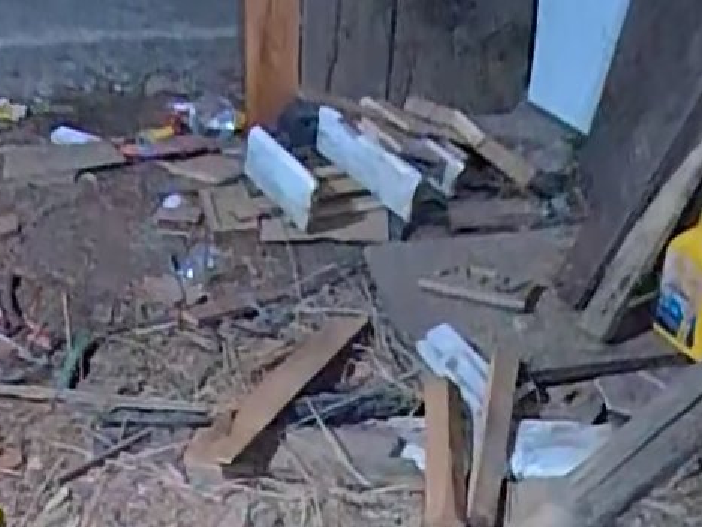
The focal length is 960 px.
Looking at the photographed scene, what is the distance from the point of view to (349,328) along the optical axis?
4.495ft

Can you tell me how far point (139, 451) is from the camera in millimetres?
1109

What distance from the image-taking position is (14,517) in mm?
1010

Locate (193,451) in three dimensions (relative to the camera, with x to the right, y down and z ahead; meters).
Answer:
(-0.179, 0.214, 1.094)

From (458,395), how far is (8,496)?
0.522 meters

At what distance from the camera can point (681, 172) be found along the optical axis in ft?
4.298

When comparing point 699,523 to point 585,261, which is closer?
point 699,523

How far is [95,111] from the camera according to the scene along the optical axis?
200.1cm

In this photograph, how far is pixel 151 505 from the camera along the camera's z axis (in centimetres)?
105.4

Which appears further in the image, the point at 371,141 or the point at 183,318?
the point at 371,141

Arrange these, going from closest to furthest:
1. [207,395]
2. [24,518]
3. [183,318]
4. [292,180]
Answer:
1. [24,518]
2. [207,395]
3. [183,318]
4. [292,180]

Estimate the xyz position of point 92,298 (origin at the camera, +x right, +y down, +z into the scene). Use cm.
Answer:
(-38.7, 5.3, 143.2)

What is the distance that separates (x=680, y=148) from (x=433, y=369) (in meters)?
0.460

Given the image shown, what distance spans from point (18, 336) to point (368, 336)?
50.3cm

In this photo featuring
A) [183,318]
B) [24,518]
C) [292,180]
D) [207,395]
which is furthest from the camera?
[292,180]

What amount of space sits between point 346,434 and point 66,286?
54.1 centimetres

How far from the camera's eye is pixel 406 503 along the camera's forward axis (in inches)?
40.82

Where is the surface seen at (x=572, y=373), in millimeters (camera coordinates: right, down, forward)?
(290, 144, 1258)

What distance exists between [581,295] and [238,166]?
2.103ft

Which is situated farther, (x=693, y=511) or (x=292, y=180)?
(x=292, y=180)

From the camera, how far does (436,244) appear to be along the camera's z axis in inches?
57.11

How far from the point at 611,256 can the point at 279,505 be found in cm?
60.4

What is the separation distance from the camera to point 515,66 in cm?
244.8
